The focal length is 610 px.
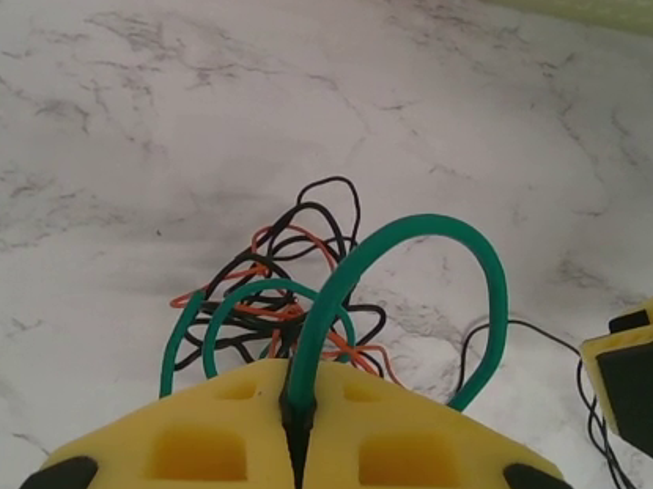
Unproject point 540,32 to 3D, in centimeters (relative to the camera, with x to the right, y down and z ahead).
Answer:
(13.1, -13.0, 37.3)

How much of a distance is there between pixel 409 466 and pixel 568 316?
11.38 inches

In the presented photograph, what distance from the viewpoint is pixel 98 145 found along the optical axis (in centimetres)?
28.6

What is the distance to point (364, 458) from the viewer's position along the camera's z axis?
7.3cm

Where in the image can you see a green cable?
(420, 224)

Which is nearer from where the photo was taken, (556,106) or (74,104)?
(74,104)

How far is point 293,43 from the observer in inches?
12.80

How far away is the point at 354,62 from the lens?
1.093 feet

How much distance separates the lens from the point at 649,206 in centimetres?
36.9

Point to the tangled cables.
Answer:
(266,286)

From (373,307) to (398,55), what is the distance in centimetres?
14.2

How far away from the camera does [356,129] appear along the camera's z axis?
1.068 ft

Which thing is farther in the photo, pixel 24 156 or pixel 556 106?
pixel 556 106

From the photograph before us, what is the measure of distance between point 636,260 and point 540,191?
0.226 ft

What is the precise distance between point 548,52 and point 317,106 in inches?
6.08

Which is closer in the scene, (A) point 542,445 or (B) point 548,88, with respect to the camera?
(A) point 542,445

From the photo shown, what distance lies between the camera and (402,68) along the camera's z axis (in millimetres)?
341

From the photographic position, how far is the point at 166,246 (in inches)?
11.26

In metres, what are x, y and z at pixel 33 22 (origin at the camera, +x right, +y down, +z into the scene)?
(-0.144, -0.109, 0.288)
